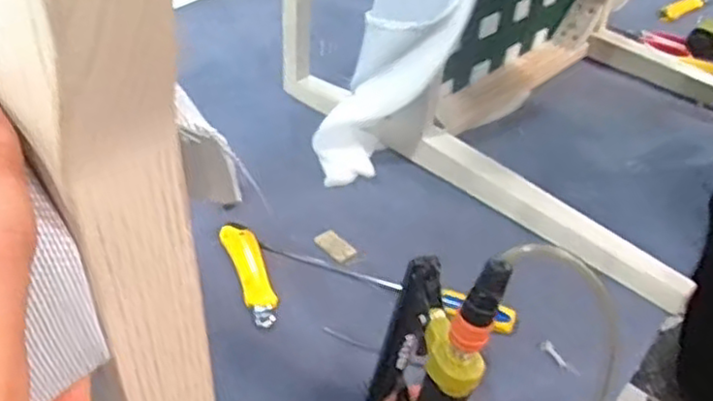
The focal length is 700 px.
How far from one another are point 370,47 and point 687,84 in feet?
1.86

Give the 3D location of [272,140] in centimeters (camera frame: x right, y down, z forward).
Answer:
(-12.0, -8.5, 100.1)

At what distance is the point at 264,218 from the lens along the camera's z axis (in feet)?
2.93

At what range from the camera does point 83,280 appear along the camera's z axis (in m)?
0.22

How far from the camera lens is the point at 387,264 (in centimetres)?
81.9

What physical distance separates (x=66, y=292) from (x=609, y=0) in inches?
47.98

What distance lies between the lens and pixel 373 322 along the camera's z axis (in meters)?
0.73

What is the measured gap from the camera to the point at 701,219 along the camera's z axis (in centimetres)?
92.1

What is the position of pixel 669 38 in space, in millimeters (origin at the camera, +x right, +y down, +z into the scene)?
(594, -308, 1330)

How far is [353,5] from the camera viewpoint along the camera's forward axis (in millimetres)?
1285

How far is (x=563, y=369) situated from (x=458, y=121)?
19.45 inches

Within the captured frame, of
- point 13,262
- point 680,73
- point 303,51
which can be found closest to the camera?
point 13,262

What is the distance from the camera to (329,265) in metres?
0.80

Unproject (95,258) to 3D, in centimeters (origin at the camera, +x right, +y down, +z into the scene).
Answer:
(-8.2, 1.8, 22.1)

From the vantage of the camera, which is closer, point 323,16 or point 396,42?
point 396,42

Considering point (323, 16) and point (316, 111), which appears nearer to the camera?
point (316, 111)

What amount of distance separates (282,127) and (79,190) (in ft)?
2.71

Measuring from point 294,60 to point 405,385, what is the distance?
0.57 meters

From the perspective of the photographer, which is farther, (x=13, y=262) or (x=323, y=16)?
(x=323, y=16)

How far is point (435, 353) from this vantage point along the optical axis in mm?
522

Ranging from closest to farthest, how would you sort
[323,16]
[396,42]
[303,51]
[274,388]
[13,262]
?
[13,262]
[274,388]
[396,42]
[303,51]
[323,16]

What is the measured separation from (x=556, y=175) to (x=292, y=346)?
1.788ft

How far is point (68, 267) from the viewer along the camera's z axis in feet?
0.70
